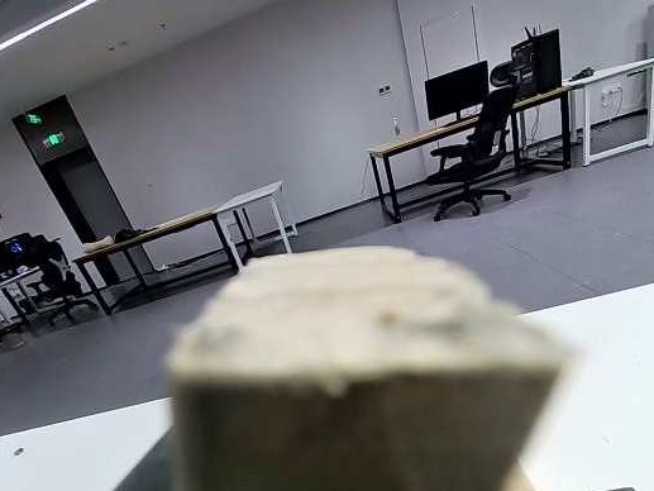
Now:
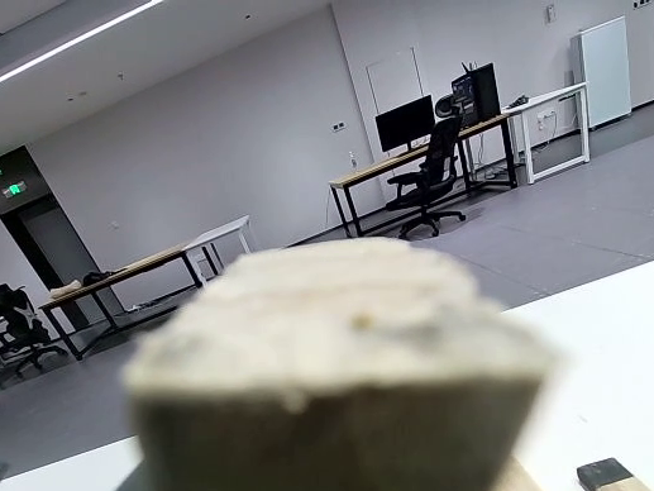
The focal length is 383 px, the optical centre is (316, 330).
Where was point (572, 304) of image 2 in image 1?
[611, 309]
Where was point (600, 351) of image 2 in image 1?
[635, 365]
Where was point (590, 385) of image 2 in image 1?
[618, 402]
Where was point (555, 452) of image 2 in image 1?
[570, 473]
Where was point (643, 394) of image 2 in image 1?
out of view
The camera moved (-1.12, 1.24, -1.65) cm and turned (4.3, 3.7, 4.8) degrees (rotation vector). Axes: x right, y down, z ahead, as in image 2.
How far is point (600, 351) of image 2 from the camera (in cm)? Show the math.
Match in image 1: (635, 365)
Lens distortion: small
Corrected for the turn = (635, 365) rotated by (-4.3, -3.7, -4.8) degrees = (600, 367)
Parallax in y = 367 - 351 = 16 px
Pixels from centre = 367 - 330 = 37 px
Depth = (focal length * move down - pixels from centre * move ahead) / parallax = (383 * 1.24 - 37 * (-1.65)) / 16 = (474.92 - (-61.05)) / 16 = 535.97 / 16 = 33.5 cm
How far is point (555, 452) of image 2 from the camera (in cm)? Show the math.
Match in image 1: (570, 473)
Lens distortion: small
Corrected for the turn = (570, 473) rotated by (-4.3, -3.7, -4.8) degrees = (554, 479)
Parallax in y = 479 - 452 = 27 px
Pixels from centre = 479 - 330 = 149 px
Depth = (focal length * move down - pixels from centre * move ahead) / parallax = (383 * 1.24 - 149 * (-1.65)) / 27 = (474.92 - (-245.85)) / 27 = 720.77 / 27 = 26.7 cm
